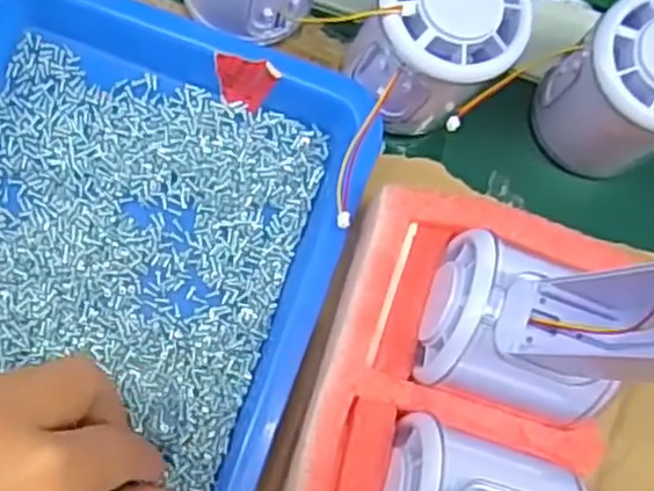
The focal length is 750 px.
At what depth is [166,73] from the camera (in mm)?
321

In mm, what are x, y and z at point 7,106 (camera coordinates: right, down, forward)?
(-135, -60, 304)

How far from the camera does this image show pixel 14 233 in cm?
29.2

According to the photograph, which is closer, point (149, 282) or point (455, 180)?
point (149, 282)

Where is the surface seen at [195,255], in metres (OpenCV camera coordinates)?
(-0.055, 0.004, 0.306)

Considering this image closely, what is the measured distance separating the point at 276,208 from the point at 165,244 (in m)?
0.05

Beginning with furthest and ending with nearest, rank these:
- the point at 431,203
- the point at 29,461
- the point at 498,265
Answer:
the point at 431,203, the point at 498,265, the point at 29,461

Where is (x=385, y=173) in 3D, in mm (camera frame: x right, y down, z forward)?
(23, -30, 331)

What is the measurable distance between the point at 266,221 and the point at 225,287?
3.3 cm

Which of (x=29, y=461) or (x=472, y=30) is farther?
(x=472, y=30)

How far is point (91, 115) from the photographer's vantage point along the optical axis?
31.1 centimetres

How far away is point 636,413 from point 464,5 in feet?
0.57

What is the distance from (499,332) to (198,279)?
0.12 m

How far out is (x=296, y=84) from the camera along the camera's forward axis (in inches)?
12.05

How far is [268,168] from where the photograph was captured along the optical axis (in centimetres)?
31.7

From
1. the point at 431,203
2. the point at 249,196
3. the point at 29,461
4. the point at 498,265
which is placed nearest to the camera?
the point at 29,461

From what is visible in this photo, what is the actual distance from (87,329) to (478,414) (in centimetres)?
15.1

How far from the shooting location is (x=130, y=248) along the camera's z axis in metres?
0.30

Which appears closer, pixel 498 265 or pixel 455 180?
pixel 498 265

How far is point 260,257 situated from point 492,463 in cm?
11.9

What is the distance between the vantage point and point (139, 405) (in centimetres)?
28.8

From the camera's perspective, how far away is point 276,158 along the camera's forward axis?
320mm

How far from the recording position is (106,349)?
0.947ft
